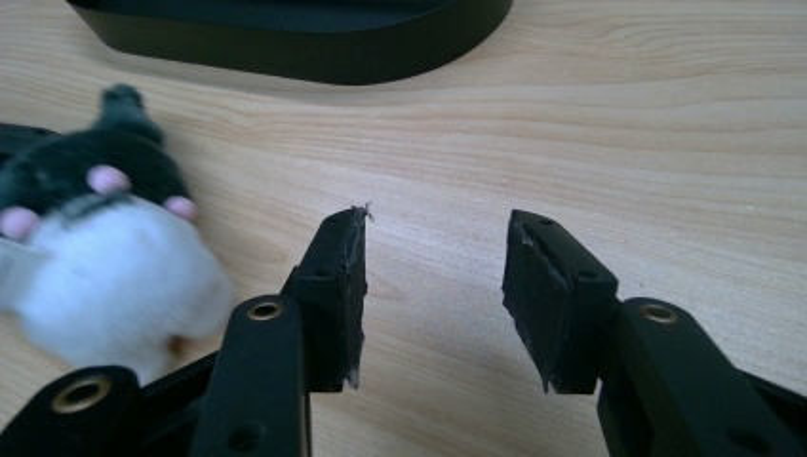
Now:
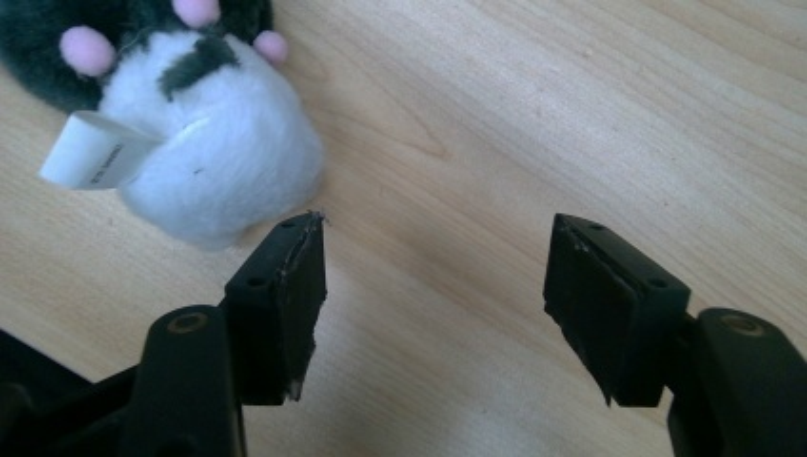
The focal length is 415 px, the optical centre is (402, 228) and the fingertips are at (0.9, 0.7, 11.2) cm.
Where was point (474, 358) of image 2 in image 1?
out of view
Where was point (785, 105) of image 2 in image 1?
[707, 173]
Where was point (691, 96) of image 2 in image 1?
[614, 188]
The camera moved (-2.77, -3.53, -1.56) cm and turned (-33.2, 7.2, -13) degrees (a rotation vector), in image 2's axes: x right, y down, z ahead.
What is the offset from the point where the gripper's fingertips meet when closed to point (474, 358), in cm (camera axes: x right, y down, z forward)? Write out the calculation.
Same point in image 1: out of view, so can't triangulate
Estimated depth ≈ 14.6 cm
Right of the camera = (x - centre x) * depth / focal length = (474 - 402) * 14.6 / 415 = 2.5 cm
Down from the camera = (y - centre y) * depth / focal length = (358 - 228) * 14.6 / 415 = 4.6 cm
Offset = (right, down, depth) - fingertips = (2.5, 4.6, 14.6) - (0.9, 0.7, 11.2) = (1.6, 3.9, 3.4) cm
Between the fingers? no
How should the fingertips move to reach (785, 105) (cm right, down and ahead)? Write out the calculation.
Same point in image 1: (707, 173)
Lens distortion: small
Without the rotation = (707, 173) rotated by (33.2, -7.2, 13) degrees = (723, -20)
Parallax in y = -20 - 105 = -125 px
Pixels from centre = -20 - 228 = -248 px
Depth = (focal length * move down - pixels from centre * move ahead) / parallax = (415 * (-3.53) - (-248) * (-1.56)) / (-125) = (-1464.95 - 386.88) / (-125) = -1851.83 / (-125) = 14.8 cm
Right of the camera = (x - centre x) * depth / focal length = (785 - 402) * 14.8 / 415 = 13.7 cm
Down from the camera = (y - centre y) * depth / focal length = (105 - 228) * 14.8 / 415 = -4.4 cm
Offset = (right, down, depth) - fingertips = (13.7, -4.4, 14.8) - (0.9, 0.7, 11.2) = (12.8, -5.1, 3.6) cm
Between the fingers? no
